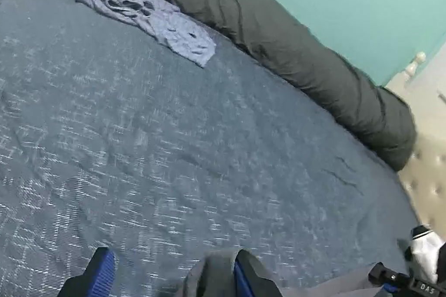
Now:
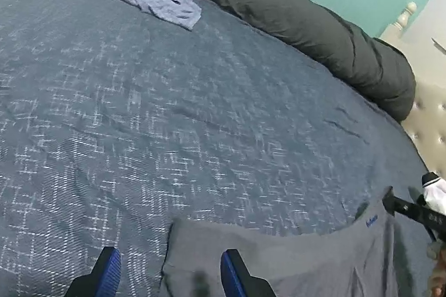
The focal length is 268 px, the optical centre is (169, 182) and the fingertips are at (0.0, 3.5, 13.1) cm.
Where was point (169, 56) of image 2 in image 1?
[180, 96]
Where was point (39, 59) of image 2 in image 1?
[52, 84]
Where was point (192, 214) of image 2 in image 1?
[184, 263]
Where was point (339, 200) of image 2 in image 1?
[328, 253]
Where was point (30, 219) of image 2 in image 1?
[29, 254]
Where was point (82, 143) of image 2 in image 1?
[86, 182]
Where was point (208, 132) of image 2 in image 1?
[209, 180]
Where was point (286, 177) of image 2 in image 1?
[279, 230]
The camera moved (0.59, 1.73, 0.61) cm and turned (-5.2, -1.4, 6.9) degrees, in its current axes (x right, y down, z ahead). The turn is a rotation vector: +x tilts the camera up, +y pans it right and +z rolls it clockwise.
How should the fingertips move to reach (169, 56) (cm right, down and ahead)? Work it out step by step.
In image 1: (180, 96)
Lens distortion: too large to triangulate
Estimated depth ≈ 30.7 cm
Right of the camera ≈ 0.0 cm
Down from the camera ≈ -15.7 cm
From the fingertips = (right, down, depth) - fingertips = (0.0, -15.7, 30.7) - (0.0, 3.5, 13.1) = (0.0, -19.2, 17.6) cm
Would the fingertips close on that exact spot? no
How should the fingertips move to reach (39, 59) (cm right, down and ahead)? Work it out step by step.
In image 1: (52, 84)
Lens distortion: too large to triangulate
Estimated depth ≈ 21.2 cm
Right of the camera ≈ -12.3 cm
Down from the camera ≈ -11.6 cm
From the fingertips = (right, down, depth) - fingertips = (-12.3, -11.6, 21.2) - (0.0, 3.5, 13.1) = (-12.3, -15.1, 8.1) cm
Would the fingertips close on that exact spot? no
